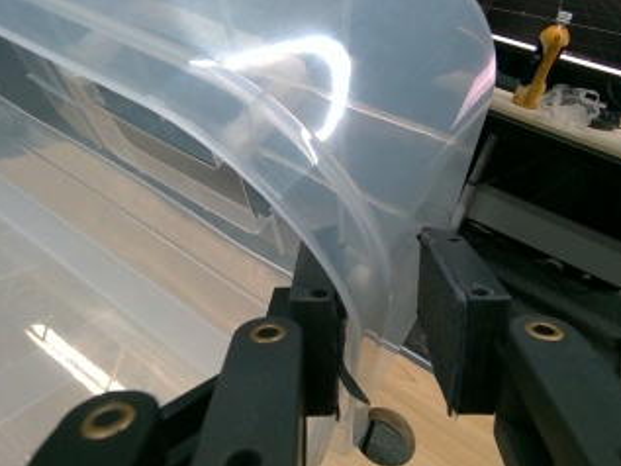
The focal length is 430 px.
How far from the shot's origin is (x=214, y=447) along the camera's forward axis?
51 millimetres

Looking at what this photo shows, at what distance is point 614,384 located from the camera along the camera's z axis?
0.182ft

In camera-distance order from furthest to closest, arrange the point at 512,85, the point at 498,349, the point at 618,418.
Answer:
the point at 512,85, the point at 498,349, the point at 618,418

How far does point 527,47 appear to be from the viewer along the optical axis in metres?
1.222

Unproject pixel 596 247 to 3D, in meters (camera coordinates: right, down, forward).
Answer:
(0.960, 0.049, 1.348)

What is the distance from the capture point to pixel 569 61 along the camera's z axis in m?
1.197

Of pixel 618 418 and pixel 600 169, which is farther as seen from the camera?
pixel 600 169

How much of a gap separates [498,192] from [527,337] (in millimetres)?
1563

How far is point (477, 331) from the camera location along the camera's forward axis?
0.242ft

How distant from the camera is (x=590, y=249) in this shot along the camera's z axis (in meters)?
1.361

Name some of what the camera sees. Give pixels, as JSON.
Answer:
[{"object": "lid", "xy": [361, 241]}]

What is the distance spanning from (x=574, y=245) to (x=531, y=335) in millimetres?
1583

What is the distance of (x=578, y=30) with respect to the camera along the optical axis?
1163 mm

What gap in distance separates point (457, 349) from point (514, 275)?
1857mm

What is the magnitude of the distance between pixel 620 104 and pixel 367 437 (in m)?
1.335

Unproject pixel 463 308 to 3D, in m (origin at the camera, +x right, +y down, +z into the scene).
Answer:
(0.027, 0.013, 0.074)

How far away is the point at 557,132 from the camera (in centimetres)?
89.5

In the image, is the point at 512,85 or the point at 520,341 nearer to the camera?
the point at 520,341
